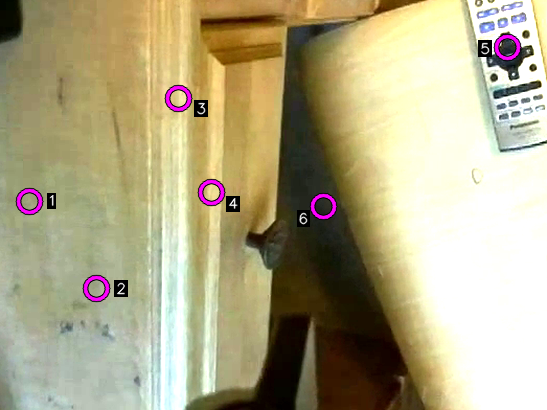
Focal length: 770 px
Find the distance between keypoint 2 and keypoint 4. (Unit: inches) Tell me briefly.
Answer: I'd say 3.1 inches.
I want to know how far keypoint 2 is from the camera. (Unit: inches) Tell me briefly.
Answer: 16.8 inches, roughly.
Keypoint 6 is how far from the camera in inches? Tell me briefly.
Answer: The depth is 44.9 inches.
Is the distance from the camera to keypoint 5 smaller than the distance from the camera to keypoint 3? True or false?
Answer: false
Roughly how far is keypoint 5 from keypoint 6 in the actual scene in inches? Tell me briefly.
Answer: I get 21.5 inches.
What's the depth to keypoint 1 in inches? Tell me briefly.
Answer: It's roughly 16.8 inches from the lens.
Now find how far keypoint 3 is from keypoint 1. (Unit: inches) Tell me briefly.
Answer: Roughly 4.2 inches.
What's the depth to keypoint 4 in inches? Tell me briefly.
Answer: Maybe 16.8 inches.
